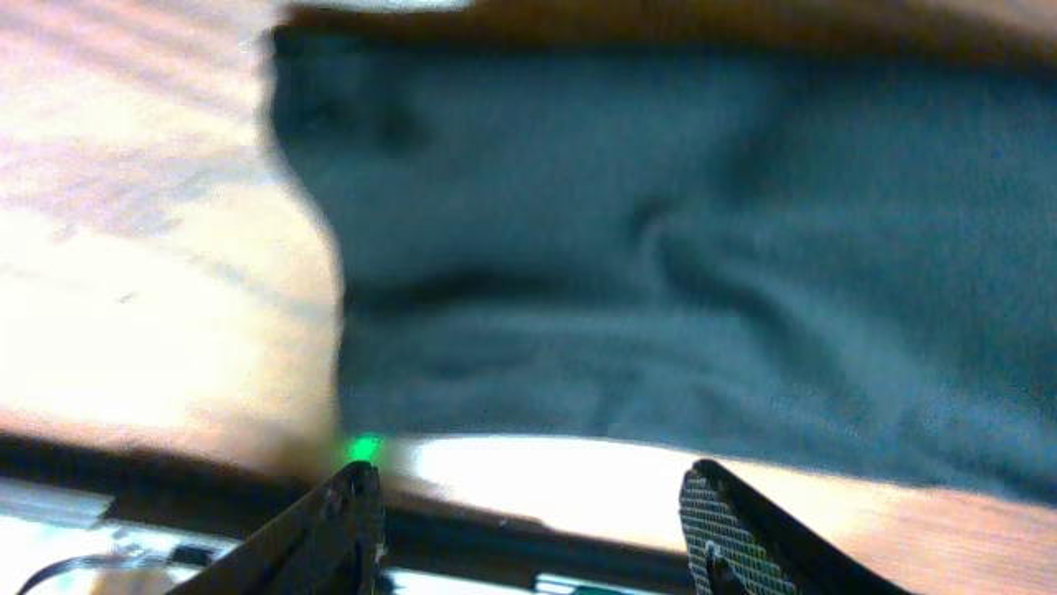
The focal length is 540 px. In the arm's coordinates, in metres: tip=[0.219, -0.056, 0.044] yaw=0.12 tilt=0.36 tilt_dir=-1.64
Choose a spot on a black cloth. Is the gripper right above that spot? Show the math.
Black cloth: pixel (699, 248)
Where the gripper would land: (547, 269)
Gap right in the image ~ 0.035 m
Gap up in the image ~ 0.010 m
Image right, in the arm's axes = (cos(yaw), sin(yaw)) = (cos(0.12), sin(0.12)) = (0.993, 0.120)
Image up, in the arm's axes = (-sin(yaw), cos(yaw)) = (-0.120, 0.993)
Move = gap right * image right + gap up * image up = 0.035 * (0.993, 0.120) + 0.010 * (-0.120, 0.993) = (0.034, 0.014) m
Goal = tip + move = (0.219, -0.056) + (0.034, 0.014) = (0.253, -0.042) m
Distance to move = sqrt(0.034**2 + 0.014**2) = 0.037 m
Lined up (within 0.02 m)? 0.037 >= 0.02, so no
